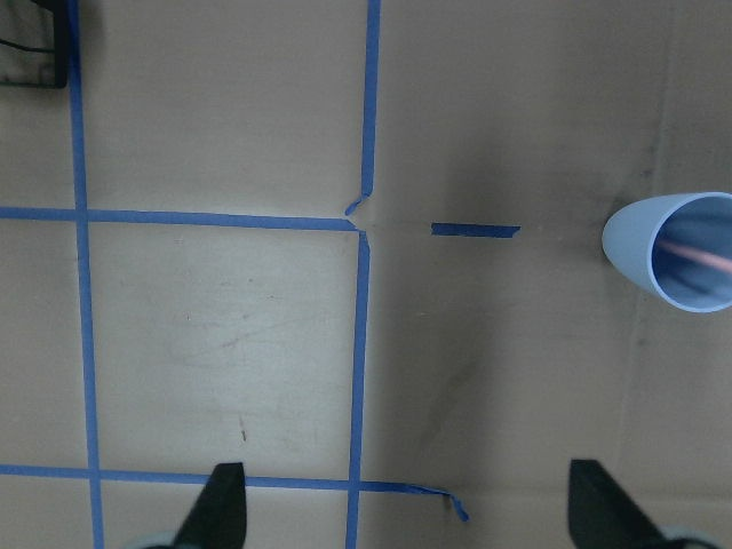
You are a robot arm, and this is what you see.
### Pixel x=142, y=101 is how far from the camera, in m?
~0.429 meters

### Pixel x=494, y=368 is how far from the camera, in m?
~0.466 meters

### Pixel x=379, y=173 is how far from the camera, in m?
~0.437 meters

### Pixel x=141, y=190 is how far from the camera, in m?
~0.442 meters

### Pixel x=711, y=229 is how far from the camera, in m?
~0.386 meters

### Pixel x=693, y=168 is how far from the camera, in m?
~0.434 meters

